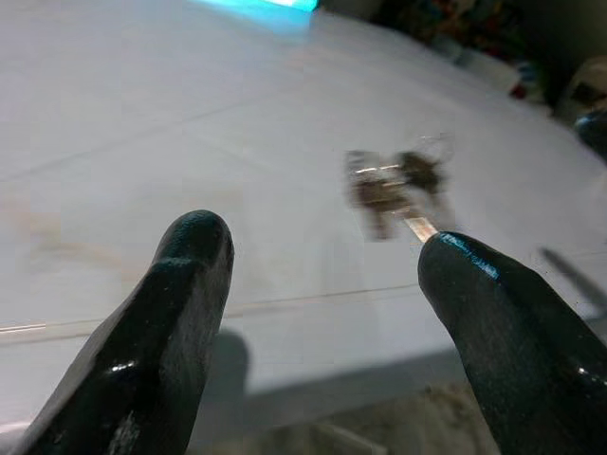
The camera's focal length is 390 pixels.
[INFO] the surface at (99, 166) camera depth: 207 mm.
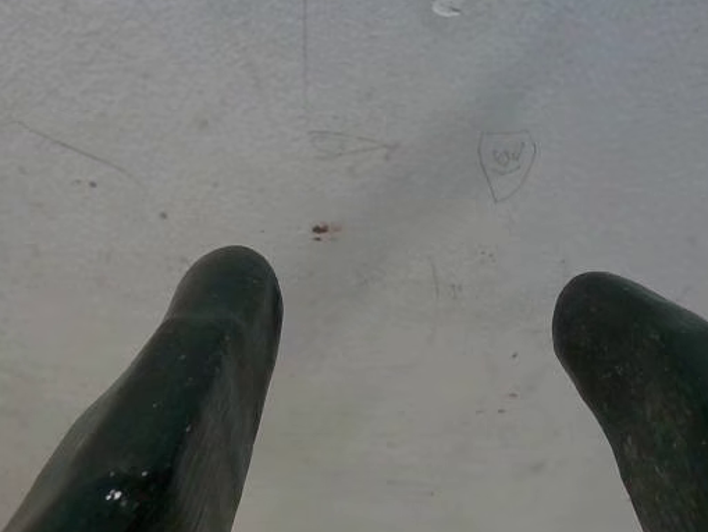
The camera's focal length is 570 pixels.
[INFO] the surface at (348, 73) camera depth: 285 mm.
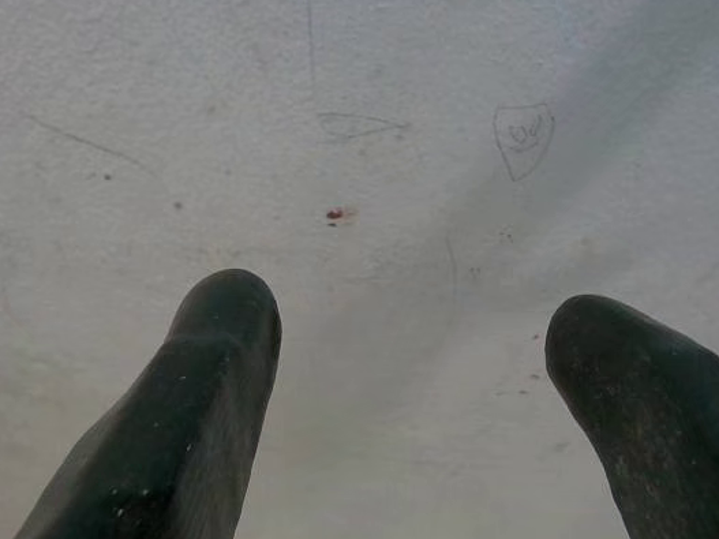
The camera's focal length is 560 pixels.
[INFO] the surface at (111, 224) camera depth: 358 mm.
